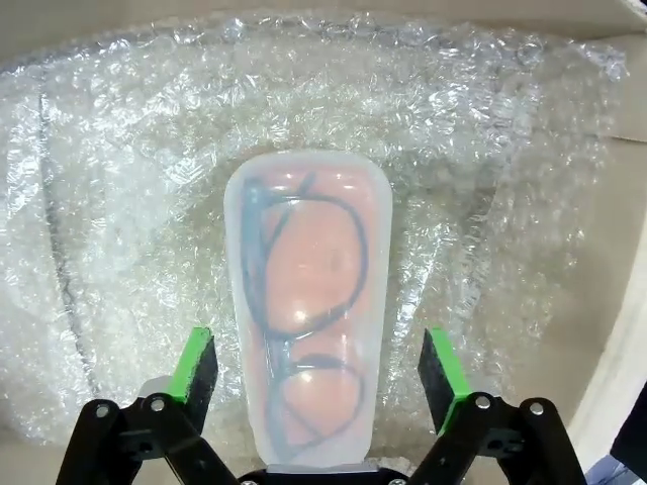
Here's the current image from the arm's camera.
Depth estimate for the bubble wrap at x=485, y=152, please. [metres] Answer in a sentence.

The distance from the camera to the bubble wrap at x=485, y=152 comes out to 0.131 m.

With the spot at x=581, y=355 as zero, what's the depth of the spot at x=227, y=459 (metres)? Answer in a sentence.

Along the optical axis, the spot at x=227, y=459 is offset behind the spot at x=581, y=355 by 0.086 m.

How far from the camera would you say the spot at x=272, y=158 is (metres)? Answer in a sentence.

The distance between the lens and the spot at x=272, y=158 is 0.126 m.

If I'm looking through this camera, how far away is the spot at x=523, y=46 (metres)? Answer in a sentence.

From the lens, the spot at x=523, y=46 is about 0.107 m away.

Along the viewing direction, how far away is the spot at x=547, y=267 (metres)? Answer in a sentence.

The depth at the spot at x=547, y=267 is 0.119 m.

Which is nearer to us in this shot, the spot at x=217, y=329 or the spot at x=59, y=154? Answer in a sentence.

Of the spot at x=217, y=329 and the spot at x=59, y=154, the one in front from the camera's view is the spot at x=59, y=154.

